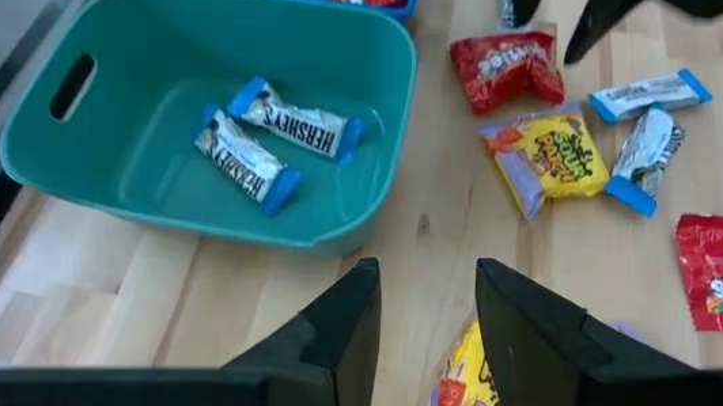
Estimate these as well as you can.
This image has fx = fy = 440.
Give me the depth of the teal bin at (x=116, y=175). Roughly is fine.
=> 0.30 m
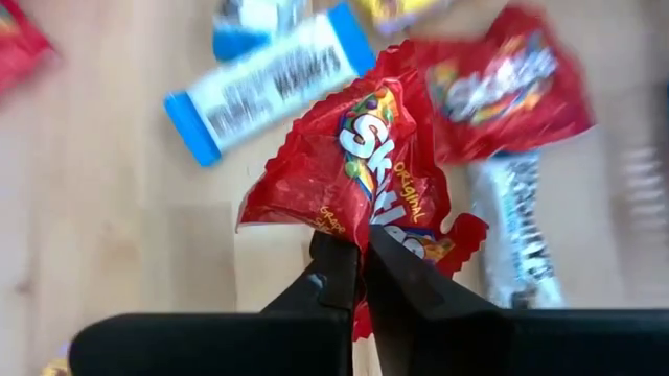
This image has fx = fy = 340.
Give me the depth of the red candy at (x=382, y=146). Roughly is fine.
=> 0.10 m
